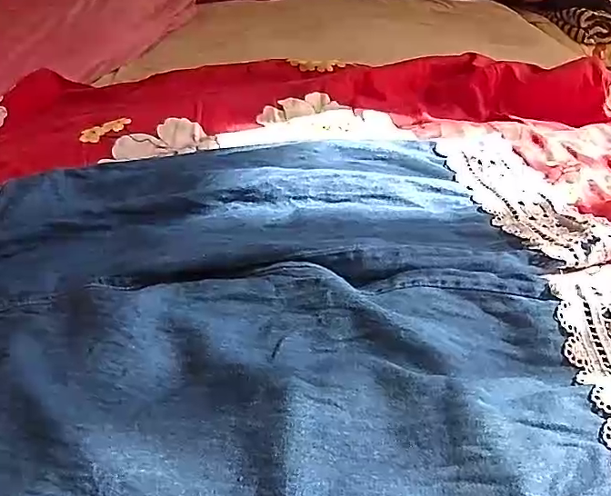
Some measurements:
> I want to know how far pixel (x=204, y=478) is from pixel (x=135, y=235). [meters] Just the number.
0.194
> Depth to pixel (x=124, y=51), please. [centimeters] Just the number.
96.1
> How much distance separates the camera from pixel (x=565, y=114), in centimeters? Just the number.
56.8
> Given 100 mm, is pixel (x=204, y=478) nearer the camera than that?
No.
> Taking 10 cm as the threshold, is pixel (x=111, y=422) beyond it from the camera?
Yes.
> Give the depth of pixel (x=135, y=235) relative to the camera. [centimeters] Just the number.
35.1
